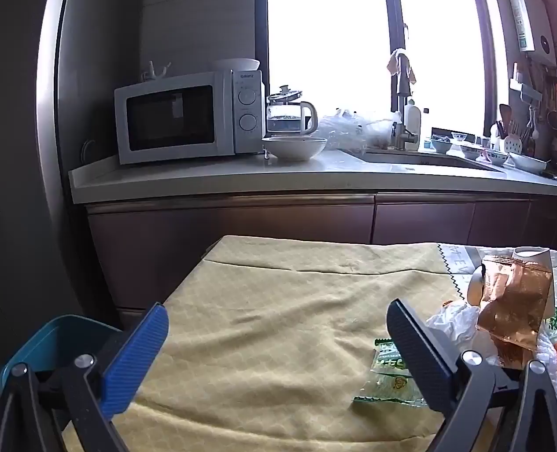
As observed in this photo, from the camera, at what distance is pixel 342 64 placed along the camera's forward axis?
3.591ft

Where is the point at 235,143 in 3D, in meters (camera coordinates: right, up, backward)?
(-0.121, 0.232, -0.732)

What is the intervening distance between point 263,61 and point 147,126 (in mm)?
652

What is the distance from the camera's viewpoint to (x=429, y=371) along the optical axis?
0.07m

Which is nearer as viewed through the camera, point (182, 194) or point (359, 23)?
point (182, 194)

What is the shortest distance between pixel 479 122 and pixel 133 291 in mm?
1914

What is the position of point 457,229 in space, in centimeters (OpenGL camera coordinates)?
(50.4, -0.8, -64.5)

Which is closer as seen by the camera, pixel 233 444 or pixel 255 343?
pixel 233 444

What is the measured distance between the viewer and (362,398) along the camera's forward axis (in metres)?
0.17

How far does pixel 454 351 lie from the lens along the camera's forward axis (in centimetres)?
6.9

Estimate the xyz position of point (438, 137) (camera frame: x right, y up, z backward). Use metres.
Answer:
(0.779, 0.433, -1.104)

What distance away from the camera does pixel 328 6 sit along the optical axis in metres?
0.97

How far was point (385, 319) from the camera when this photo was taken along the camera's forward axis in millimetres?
262

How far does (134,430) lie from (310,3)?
149.7cm

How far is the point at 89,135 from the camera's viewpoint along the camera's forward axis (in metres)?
0.61

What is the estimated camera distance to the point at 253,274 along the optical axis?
0.35 meters

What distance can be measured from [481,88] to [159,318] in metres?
1.88

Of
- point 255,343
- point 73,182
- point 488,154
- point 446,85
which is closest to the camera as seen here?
point 255,343

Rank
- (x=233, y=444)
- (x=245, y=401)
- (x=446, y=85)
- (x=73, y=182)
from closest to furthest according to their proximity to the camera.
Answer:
(x=233, y=444) < (x=245, y=401) < (x=73, y=182) < (x=446, y=85)

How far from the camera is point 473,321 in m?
0.18

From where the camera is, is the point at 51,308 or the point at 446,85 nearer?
the point at 51,308

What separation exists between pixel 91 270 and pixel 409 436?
2.577 ft

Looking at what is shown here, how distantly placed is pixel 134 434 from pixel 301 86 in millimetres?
1290
